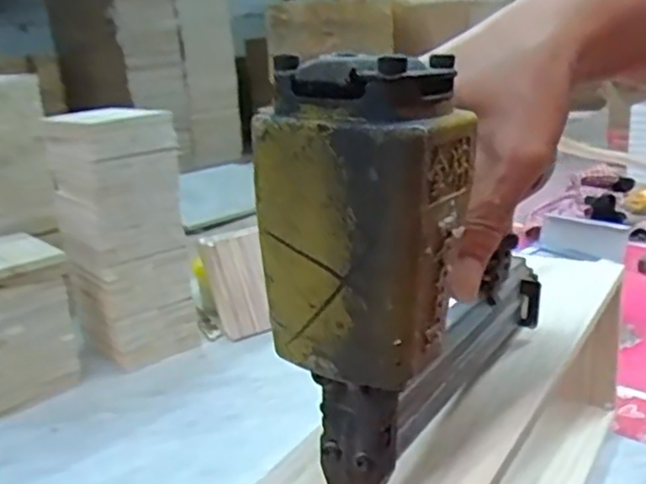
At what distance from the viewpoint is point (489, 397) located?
340mm

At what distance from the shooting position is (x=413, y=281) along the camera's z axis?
203 mm

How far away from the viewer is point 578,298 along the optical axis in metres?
0.45

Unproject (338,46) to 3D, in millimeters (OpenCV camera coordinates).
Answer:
(36, -453, 1570)

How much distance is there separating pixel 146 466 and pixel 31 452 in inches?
4.14

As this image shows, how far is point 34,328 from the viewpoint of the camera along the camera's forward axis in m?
0.60

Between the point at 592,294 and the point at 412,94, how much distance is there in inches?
12.32

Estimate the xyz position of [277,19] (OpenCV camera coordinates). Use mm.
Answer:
(-113, -544, 1653)

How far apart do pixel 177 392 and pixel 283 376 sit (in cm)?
10.0

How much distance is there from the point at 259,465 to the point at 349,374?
12.20 inches

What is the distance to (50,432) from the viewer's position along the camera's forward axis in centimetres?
57.1

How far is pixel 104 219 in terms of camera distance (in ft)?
2.05

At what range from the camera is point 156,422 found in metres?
0.57

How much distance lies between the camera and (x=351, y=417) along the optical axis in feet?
0.81

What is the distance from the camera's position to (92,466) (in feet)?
1.70

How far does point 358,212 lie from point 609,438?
1.320 feet

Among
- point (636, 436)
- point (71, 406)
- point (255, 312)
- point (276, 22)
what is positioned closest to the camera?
point (636, 436)

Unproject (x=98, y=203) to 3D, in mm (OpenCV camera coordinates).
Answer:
(-209, -36, 619)

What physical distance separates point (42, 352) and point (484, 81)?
1.647 feet

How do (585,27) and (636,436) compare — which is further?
(636,436)

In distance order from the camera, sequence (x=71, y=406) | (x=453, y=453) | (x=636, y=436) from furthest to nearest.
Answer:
(x=71, y=406) → (x=636, y=436) → (x=453, y=453)

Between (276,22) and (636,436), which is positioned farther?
(276,22)

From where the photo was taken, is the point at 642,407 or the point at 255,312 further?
the point at 255,312
